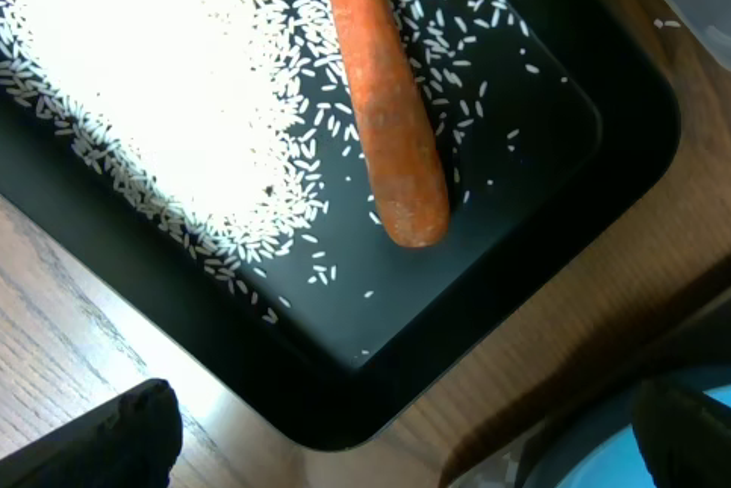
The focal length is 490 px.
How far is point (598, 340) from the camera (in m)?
0.229
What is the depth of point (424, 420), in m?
0.233
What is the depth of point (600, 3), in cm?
16.0
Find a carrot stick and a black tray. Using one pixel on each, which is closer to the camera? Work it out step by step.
Carrot stick: at (404, 167), depth ~ 18.1 cm
Black tray: at (327, 397), depth ~ 21.7 cm
Compare the depths: 18.1 < 21.7
Closer to the camera: carrot stick
